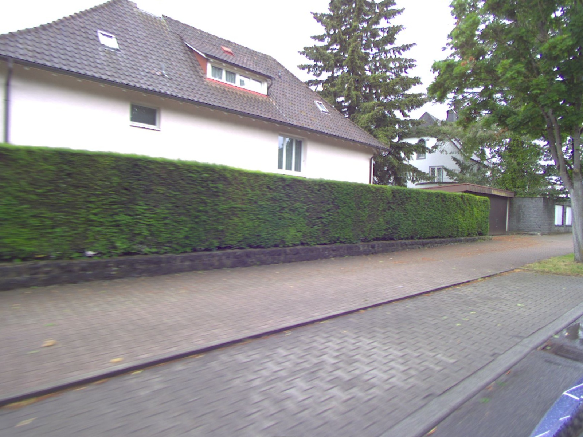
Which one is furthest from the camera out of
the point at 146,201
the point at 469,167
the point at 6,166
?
the point at 469,167

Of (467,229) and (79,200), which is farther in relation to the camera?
(467,229)

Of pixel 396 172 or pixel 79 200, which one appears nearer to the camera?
pixel 79 200

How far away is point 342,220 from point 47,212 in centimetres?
723

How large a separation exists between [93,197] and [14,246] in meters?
1.33

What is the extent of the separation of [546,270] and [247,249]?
24.9 ft

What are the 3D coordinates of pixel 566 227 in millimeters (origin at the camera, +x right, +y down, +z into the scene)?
(20145, 599, 26903)

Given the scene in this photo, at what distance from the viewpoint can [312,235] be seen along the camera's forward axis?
9668 millimetres

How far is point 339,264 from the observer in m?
8.78

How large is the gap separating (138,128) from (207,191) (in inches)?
241

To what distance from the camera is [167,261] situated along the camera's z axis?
691 cm

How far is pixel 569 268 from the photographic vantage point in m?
9.58

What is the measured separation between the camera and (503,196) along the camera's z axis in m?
23.3

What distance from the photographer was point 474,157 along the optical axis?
31.7 meters

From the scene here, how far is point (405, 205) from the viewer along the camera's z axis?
12.7m

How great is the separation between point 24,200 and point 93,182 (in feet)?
3.35

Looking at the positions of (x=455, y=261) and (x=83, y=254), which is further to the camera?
(x=455, y=261)

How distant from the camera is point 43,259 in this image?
5911mm

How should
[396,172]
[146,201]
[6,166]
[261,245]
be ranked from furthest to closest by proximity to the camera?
1. [396,172]
2. [261,245]
3. [146,201]
4. [6,166]

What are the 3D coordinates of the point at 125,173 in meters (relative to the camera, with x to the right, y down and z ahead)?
(-3.02, -0.79, 6.50)

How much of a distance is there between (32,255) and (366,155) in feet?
56.7

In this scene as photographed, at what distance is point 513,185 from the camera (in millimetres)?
25236

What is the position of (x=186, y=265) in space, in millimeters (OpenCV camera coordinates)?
(-2097, 903, 7195)
